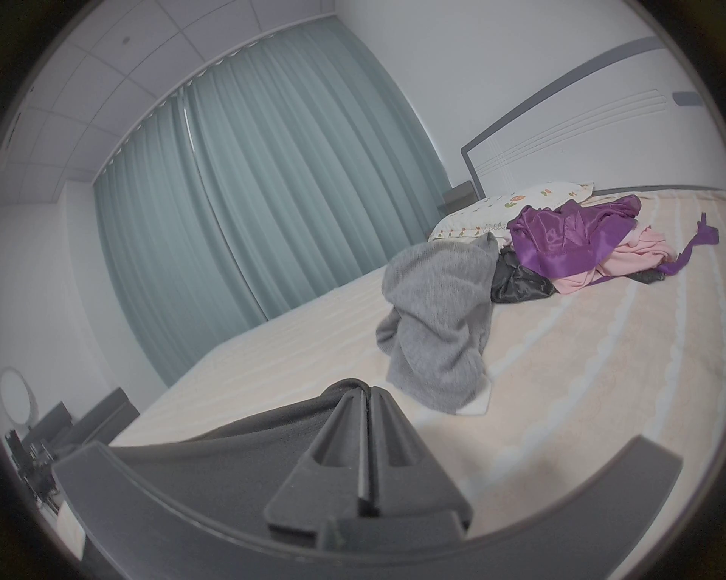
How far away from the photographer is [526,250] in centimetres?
23.2

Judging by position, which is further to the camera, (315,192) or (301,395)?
(315,192)

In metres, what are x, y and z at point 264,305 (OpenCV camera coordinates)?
(-0.707, 0.110, 1.317)

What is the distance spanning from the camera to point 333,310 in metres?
0.64

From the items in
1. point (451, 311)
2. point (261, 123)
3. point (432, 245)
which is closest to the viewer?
point (451, 311)

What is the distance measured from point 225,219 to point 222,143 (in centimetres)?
61.9

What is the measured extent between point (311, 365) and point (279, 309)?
1.10 meters

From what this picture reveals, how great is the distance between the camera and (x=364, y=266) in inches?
53.06

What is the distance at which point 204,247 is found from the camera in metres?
1.20

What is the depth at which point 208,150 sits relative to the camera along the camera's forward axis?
1.07 metres

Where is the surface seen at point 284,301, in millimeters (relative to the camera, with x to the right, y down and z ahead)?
(-550, 78, 1327)

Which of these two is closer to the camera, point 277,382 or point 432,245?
point 432,245

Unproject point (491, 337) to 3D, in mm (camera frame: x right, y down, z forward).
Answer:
(157, 57, 208)

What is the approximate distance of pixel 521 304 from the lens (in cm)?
22.4

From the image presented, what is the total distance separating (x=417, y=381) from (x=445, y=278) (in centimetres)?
11.6

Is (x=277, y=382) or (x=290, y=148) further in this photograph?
(x=290, y=148)

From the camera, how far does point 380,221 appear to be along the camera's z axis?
131.4 centimetres

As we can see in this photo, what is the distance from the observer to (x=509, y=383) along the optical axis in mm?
140

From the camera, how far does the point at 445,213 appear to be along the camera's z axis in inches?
53.67

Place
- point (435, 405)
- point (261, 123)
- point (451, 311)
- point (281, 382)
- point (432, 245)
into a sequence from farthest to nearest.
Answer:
point (261, 123), point (281, 382), point (432, 245), point (451, 311), point (435, 405)

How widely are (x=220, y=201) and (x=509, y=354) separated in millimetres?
1702

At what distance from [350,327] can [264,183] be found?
1285 mm

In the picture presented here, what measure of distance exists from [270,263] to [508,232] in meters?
1.34
